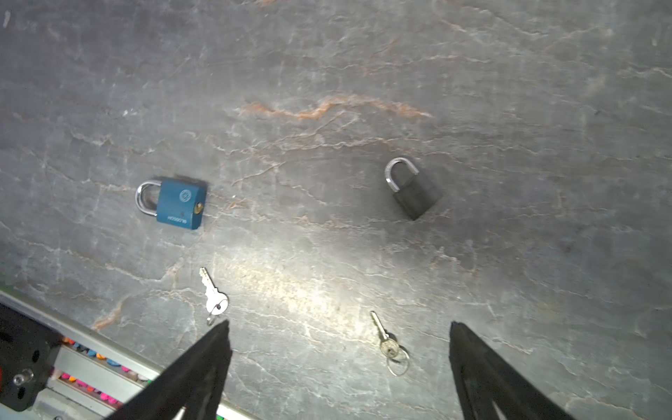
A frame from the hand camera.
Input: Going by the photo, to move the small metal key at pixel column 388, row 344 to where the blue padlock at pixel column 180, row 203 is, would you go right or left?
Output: left
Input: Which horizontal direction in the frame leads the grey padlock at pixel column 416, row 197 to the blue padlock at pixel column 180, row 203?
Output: left
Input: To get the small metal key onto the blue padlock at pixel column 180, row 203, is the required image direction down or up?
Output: up
